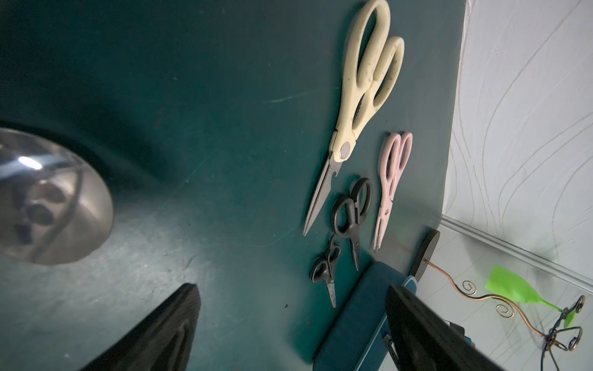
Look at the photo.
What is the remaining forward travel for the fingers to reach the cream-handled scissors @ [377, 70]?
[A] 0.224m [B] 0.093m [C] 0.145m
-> [C] 0.145m
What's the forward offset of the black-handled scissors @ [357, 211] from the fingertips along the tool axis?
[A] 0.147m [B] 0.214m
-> [A] 0.147m
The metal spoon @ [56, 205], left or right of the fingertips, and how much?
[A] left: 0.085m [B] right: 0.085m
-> [A] left: 0.085m
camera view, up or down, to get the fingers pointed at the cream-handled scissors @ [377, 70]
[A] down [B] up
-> [B] up
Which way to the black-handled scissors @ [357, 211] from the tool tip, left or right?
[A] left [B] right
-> [B] right
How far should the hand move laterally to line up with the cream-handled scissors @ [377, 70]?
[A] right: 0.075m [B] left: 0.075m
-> [A] right: 0.075m
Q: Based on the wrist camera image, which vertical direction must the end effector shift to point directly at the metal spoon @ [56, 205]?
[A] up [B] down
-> [A] up
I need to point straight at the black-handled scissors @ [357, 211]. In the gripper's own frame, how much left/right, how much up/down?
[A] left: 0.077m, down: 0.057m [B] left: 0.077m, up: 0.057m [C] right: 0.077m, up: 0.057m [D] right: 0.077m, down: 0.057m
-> [D] right: 0.077m, down: 0.057m
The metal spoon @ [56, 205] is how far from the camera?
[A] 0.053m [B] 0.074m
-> [B] 0.074m
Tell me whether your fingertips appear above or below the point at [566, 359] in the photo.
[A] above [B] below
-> [A] above
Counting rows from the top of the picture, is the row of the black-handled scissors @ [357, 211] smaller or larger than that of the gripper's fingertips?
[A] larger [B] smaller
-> [B] smaller
